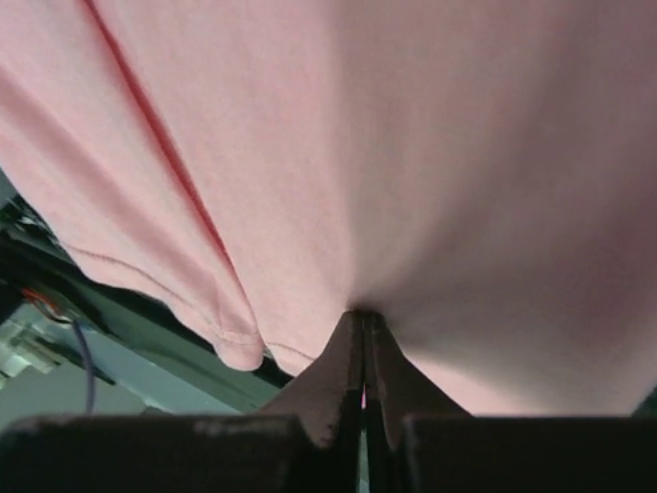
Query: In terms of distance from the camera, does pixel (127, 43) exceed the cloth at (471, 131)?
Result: Yes.
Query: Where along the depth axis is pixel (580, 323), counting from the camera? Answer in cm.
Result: That's 10.4 cm.
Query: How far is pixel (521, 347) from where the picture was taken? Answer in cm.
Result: Approximately 12.1 cm.
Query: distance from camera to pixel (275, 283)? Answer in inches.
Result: Close to 6.6 in.
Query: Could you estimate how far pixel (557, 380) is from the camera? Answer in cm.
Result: About 12.3 cm from the camera.
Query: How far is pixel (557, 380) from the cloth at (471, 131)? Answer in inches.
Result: Roughly 2.9 in.
